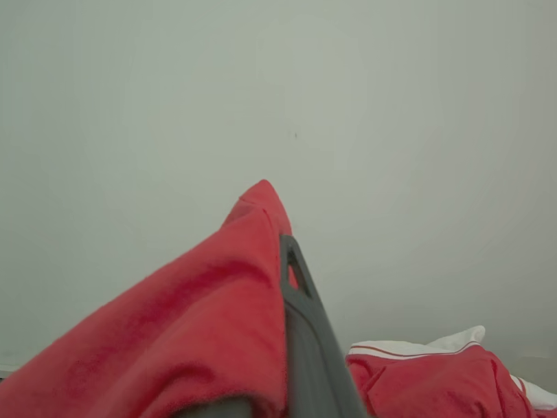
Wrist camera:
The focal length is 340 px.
Point (77, 3) is how far from the camera?
50.4 cm
I need to know: is point (247, 144) over 20 cm from the camera? (yes/no)
Yes
What is the distance between point (247, 144) and point (126, 234), measured point to point?
27.2 cm
So how far is point (391, 176) from point (544, 137)?
26.6 cm
